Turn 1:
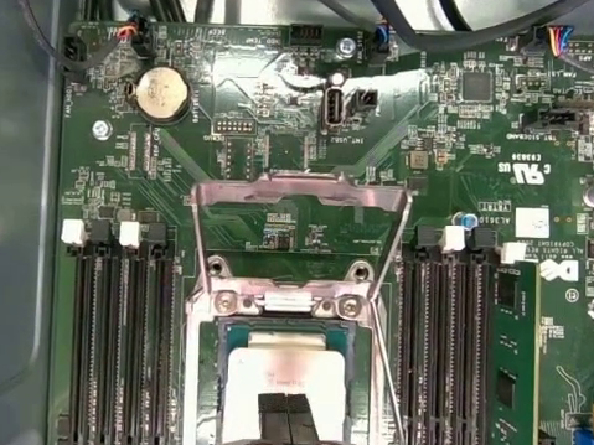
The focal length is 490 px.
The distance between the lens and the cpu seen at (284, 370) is 18.1 centimeters.
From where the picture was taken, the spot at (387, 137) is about 19.4 centimeters away.
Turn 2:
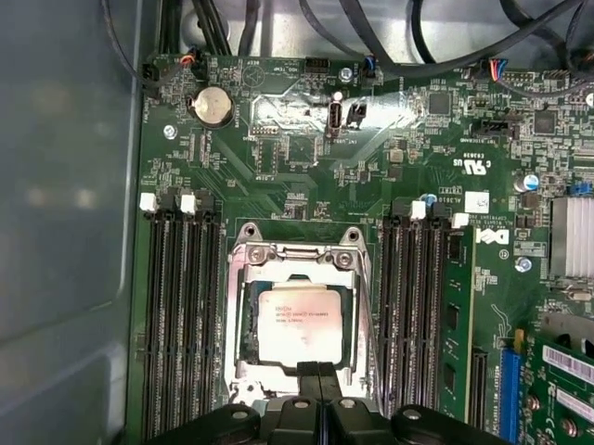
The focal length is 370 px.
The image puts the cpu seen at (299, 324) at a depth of 19.0 centimeters.
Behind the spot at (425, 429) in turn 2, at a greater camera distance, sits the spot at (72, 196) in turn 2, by 5.2 centimeters.
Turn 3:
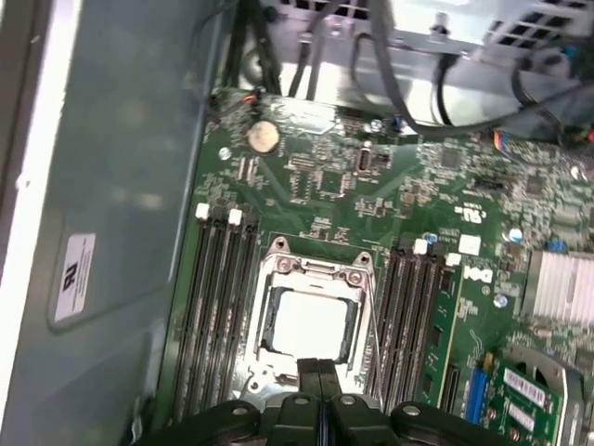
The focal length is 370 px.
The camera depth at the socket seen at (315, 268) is 23.5 centimeters.
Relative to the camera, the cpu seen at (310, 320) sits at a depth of 23.2 centimeters.
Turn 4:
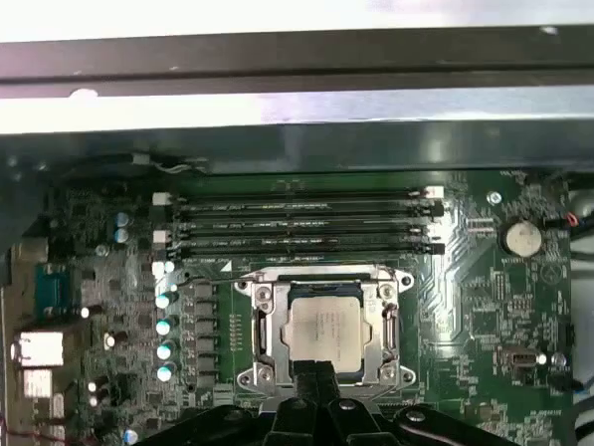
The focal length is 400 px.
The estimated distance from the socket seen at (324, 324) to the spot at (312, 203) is 6.8 centimeters.
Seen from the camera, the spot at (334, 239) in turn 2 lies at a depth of 19.9 centimeters.
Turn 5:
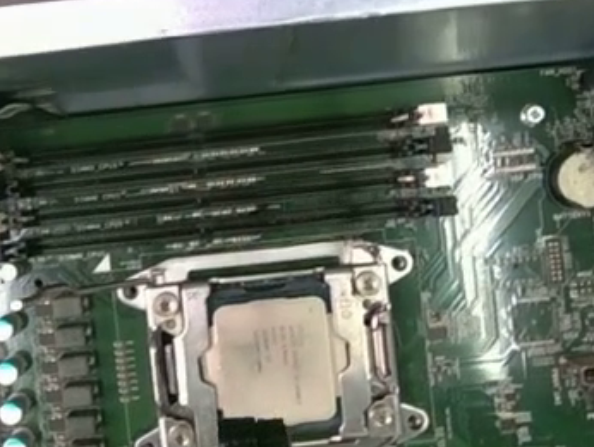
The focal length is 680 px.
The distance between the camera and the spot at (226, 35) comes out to 9.1 centimeters.
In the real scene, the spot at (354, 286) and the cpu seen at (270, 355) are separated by 3.7 centimeters, point to point.
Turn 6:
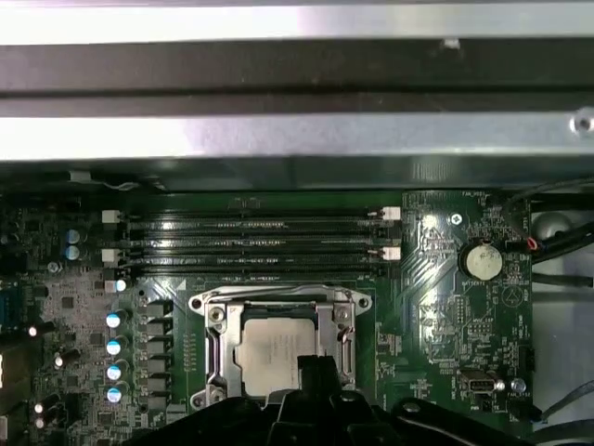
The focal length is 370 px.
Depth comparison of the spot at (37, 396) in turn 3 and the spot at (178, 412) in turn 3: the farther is the spot at (178, 412) in turn 3.
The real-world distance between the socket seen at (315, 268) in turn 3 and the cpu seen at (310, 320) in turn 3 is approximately 3.3 centimeters.
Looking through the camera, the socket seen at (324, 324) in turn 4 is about 22.0 centimeters away.
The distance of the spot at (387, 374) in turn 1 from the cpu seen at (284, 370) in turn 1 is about 4.0 centimeters.
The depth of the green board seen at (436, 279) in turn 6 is 20.7 centimeters.
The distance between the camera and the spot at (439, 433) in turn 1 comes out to 19.1 centimeters.
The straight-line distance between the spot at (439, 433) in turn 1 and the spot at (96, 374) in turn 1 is 13.2 centimeters.
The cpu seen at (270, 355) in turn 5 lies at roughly 23.4 centimeters from the camera.
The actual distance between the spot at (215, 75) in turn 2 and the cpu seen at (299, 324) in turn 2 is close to 14.2 centimeters.
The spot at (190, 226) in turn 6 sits 20.7 centimeters from the camera.
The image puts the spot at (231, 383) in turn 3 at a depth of 24.0 centimeters.
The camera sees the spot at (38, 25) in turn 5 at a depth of 8.5 centimeters.
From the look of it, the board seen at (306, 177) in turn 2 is 20.0 centimeters from the camera.
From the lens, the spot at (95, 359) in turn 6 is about 20.9 centimeters away.
